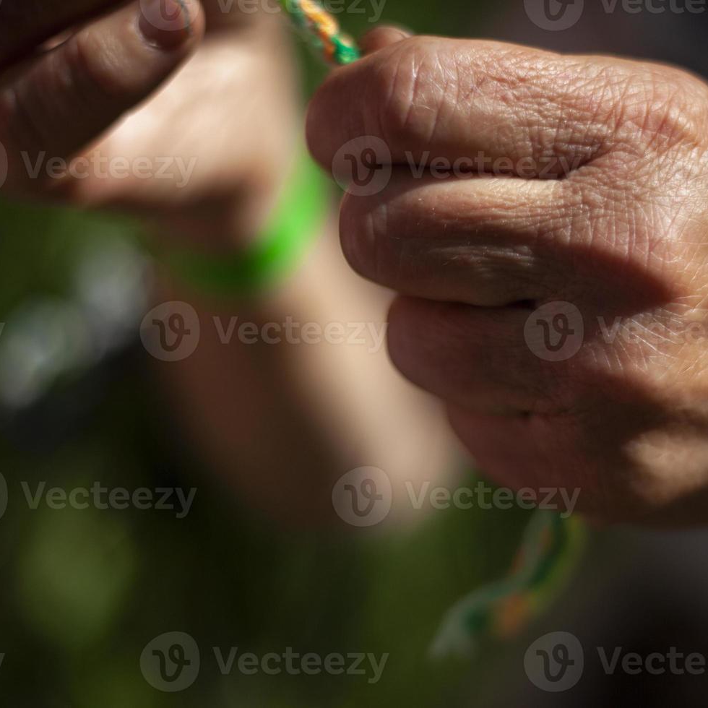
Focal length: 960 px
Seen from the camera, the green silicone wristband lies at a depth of 28.4 cm.
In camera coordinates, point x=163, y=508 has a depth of 35.6 cm.
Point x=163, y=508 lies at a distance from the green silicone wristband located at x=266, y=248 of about 12.4 cm.
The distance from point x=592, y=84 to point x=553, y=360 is 5.3 cm.
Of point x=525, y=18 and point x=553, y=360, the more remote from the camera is point x=525, y=18.
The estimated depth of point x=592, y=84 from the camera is 18.4 cm.
